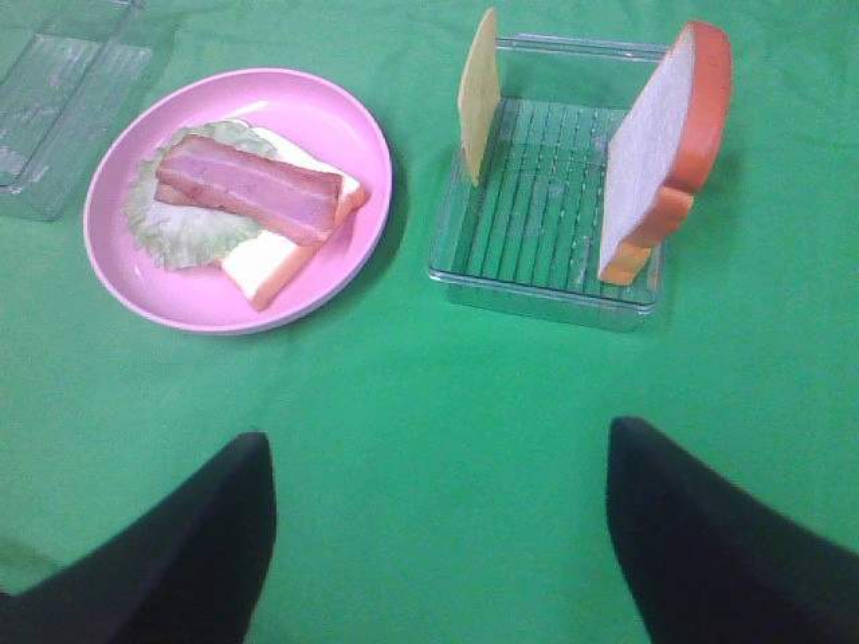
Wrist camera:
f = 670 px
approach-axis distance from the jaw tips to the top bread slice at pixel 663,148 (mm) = 244
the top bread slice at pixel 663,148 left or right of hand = right
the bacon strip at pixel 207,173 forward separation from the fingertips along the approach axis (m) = 0.354
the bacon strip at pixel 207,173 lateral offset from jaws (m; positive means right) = -0.142
